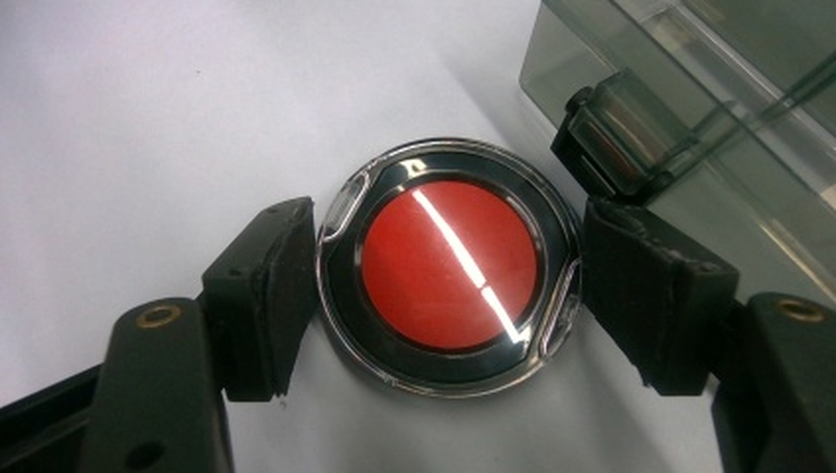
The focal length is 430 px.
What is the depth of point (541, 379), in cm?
9.4
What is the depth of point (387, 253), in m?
0.097
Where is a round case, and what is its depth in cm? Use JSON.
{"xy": [448, 263], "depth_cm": 9.6}
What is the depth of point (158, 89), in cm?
12.1
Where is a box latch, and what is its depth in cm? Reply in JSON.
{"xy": [616, 133], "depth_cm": 8.4}
